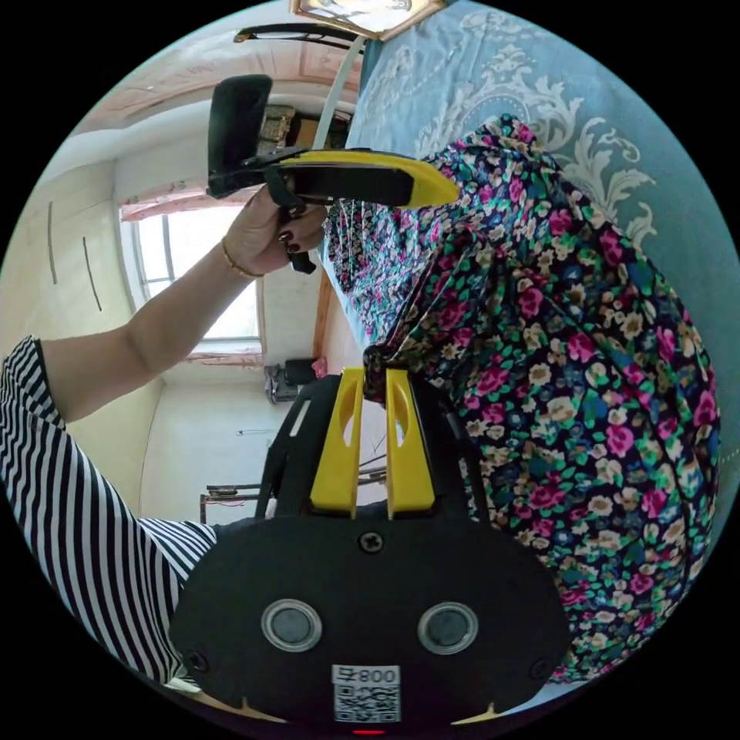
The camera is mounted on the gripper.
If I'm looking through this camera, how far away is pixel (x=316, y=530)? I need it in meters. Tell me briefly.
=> In this image, the depth of pixel (x=316, y=530) is roughly 0.046 m.
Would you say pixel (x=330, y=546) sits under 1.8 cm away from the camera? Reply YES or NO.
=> NO
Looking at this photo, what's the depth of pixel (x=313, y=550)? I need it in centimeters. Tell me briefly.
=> In this image, the depth of pixel (x=313, y=550) is roughly 4.2 cm.
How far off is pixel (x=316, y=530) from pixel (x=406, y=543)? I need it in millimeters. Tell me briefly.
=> Between pixel (x=406, y=543) and pixel (x=316, y=530), the distance is 23 mm.
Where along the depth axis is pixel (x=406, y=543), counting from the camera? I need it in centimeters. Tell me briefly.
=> The distance from the camera to pixel (x=406, y=543) is 4.4 cm.
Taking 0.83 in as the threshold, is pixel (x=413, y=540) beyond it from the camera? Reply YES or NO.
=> YES
